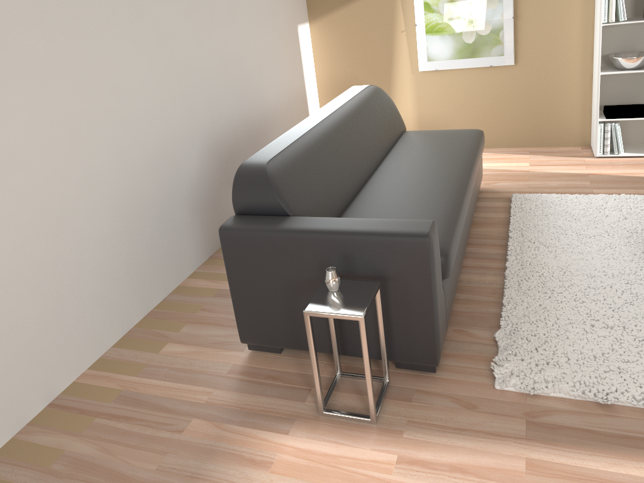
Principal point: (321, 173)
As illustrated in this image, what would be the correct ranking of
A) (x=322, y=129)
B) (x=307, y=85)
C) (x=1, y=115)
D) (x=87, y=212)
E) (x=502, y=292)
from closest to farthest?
1. (x=1, y=115)
2. (x=87, y=212)
3. (x=502, y=292)
4. (x=322, y=129)
5. (x=307, y=85)

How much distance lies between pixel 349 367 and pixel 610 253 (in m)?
1.59

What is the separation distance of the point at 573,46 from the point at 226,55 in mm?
2830

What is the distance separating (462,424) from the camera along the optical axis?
201 centimetres

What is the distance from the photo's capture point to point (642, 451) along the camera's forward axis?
181 cm

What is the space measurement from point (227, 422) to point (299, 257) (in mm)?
698

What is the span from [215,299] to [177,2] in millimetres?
1755

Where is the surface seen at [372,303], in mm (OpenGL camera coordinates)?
(203, -523, -2219)

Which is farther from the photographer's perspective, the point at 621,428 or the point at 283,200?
the point at 283,200

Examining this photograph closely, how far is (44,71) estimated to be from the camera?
7.85 feet

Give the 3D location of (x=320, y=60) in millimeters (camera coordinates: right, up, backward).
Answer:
(-15, 1079, -5314)

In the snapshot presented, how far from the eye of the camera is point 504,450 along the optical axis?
1881 mm

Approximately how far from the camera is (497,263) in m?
3.08

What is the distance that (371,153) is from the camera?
133 inches

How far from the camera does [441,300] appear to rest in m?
2.25

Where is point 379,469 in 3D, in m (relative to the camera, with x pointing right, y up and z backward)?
(0.19, -1.00, -1.87)

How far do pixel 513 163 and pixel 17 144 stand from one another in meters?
3.67

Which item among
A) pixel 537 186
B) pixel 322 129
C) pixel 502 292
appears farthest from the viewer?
pixel 537 186

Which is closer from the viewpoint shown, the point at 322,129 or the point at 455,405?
the point at 455,405

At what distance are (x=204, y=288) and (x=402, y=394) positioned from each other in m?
1.44

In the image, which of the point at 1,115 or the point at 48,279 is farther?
the point at 48,279

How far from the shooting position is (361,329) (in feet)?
6.36

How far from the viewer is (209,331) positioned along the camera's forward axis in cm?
278
